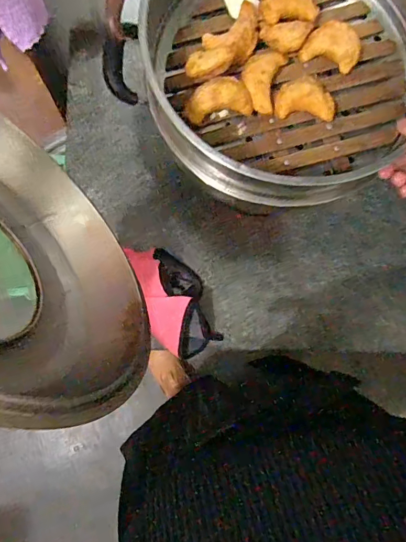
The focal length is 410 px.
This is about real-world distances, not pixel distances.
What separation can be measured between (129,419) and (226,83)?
1.08 meters

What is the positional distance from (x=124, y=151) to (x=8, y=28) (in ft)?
0.76

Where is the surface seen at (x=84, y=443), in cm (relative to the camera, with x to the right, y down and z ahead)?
(-40.3, 58.6, 135.2)

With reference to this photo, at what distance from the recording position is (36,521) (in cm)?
125.2

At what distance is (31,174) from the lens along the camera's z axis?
0.42 m

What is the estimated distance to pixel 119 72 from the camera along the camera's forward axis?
494 mm

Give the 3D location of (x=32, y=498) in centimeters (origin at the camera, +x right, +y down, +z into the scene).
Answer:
(-55.0, 73.2, 127.1)

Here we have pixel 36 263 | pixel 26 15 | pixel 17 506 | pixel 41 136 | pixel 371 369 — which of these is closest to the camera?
pixel 36 263

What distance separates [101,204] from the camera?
0.69m

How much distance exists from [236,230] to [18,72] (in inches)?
20.65

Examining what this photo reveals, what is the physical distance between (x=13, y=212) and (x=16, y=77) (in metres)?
0.53

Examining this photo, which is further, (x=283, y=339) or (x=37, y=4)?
(x=283, y=339)

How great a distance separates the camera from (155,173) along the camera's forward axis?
696mm

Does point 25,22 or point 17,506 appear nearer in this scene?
point 25,22

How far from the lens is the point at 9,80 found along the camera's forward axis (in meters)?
0.79

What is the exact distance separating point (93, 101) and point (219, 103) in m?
0.32

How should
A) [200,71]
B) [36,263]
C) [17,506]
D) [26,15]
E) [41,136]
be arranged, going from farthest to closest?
1. [17,506]
2. [41,136]
3. [26,15]
4. [200,71]
5. [36,263]

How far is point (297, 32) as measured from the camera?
49.9 cm

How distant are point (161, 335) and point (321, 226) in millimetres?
327

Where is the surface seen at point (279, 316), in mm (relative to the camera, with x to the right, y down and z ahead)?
(131, 79, 703)

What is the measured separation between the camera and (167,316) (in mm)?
626

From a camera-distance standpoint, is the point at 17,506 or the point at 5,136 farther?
the point at 17,506

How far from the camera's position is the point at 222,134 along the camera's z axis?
513 mm
